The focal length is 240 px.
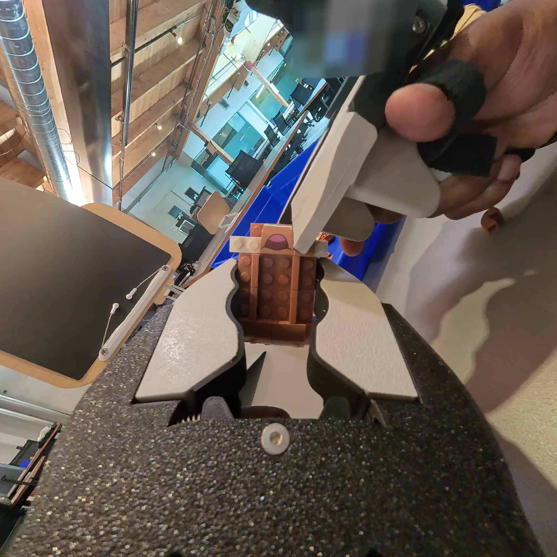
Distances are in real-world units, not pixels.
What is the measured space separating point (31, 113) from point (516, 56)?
11.536ft

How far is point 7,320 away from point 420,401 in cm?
61.7

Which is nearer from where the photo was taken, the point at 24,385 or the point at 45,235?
the point at 45,235

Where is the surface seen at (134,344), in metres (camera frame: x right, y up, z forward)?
(-0.046, -0.021, 0.076)

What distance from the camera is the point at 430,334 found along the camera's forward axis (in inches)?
6.68

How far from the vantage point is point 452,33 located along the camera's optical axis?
0.128m

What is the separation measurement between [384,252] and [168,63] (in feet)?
21.803

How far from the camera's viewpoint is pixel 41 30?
2013 millimetres

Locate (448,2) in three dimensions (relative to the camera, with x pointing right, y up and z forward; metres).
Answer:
(0.087, 0.140, 0.119)

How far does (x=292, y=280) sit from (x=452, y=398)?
0.071 meters

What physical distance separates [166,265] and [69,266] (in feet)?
0.581

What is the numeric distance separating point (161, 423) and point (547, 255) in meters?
0.216

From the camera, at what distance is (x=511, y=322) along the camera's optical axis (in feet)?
0.455

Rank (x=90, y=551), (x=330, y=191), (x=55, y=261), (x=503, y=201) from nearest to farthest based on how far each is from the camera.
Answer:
(x=90, y=551), (x=330, y=191), (x=503, y=201), (x=55, y=261)

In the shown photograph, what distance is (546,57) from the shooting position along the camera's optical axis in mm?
99

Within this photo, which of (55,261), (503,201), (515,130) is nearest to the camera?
(515,130)

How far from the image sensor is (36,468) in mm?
2843

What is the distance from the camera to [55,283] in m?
0.452

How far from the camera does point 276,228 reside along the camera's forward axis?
0.371 ft

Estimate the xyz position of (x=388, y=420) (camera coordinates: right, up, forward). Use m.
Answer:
(0.026, -0.034, 0.057)

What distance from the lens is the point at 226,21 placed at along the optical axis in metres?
4.592

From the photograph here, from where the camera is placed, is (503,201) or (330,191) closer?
(330,191)

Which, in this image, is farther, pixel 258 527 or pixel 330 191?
pixel 330 191
